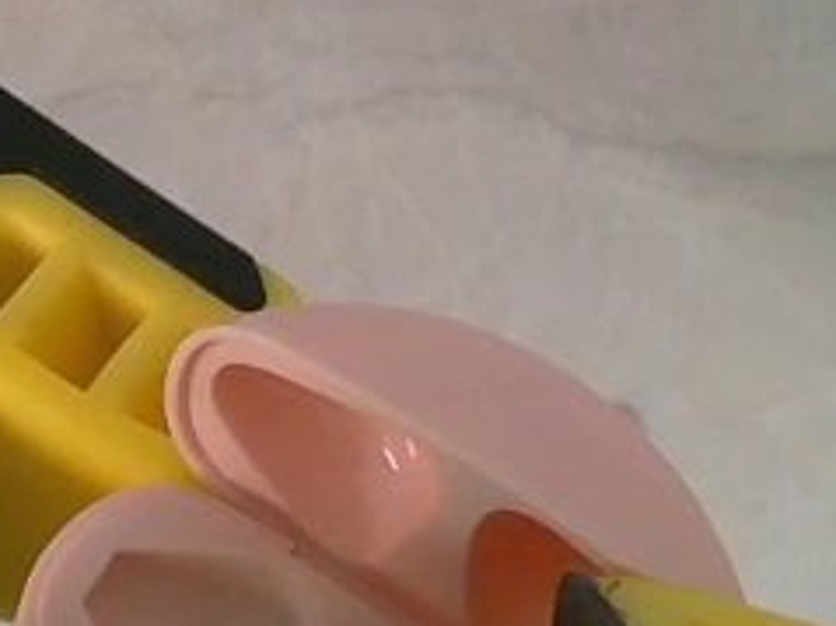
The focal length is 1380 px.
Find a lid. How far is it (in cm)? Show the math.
Location: (456, 477)
Endpoints: (378, 595), (534, 354)
Span in the image = √((534 - 378)² + (595 - 354)²) = 287 px
Physical span ≈ 2.1 cm
Distance = focal length × physical span / span in the image = 1380 × 2.1 / 287 = 10.1 cm
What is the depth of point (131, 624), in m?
0.100
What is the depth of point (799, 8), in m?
0.446
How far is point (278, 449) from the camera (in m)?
0.104
